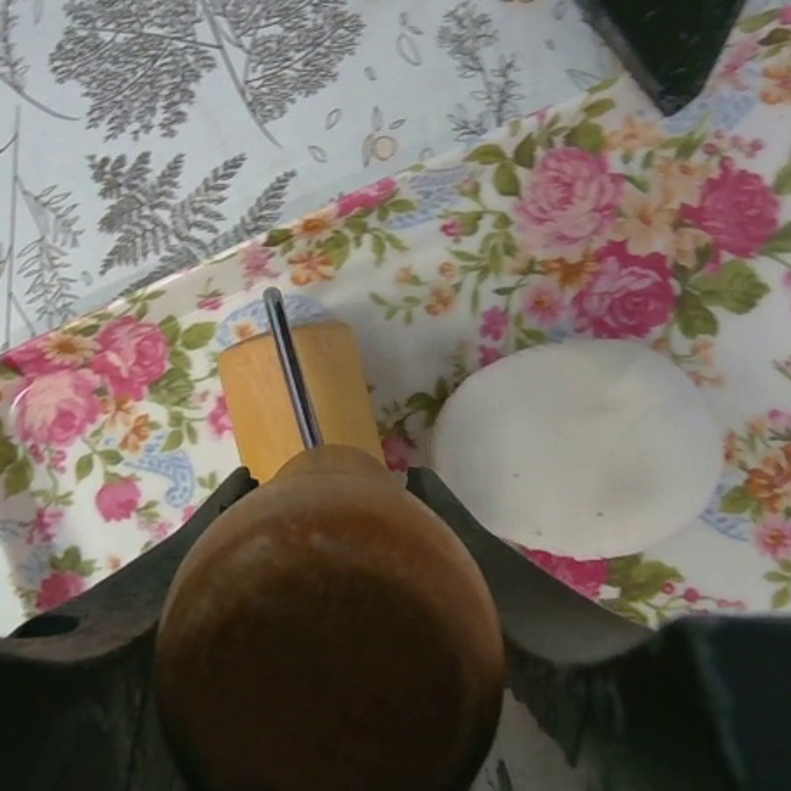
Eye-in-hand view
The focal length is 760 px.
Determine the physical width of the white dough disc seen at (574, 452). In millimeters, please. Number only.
85
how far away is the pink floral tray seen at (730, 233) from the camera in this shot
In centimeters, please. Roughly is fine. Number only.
22
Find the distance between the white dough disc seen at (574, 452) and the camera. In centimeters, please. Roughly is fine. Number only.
23
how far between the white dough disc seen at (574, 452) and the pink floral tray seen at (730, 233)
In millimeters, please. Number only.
80
